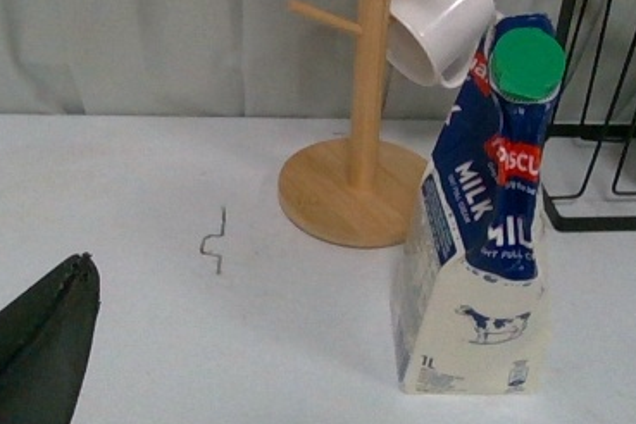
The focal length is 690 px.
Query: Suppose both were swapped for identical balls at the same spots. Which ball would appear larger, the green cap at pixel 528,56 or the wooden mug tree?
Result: the green cap
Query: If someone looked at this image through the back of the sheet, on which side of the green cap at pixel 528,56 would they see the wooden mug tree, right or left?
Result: right
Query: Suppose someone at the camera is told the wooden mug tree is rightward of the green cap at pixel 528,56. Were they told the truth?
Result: no
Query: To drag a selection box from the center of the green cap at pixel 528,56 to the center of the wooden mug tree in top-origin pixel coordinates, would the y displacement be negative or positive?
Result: positive
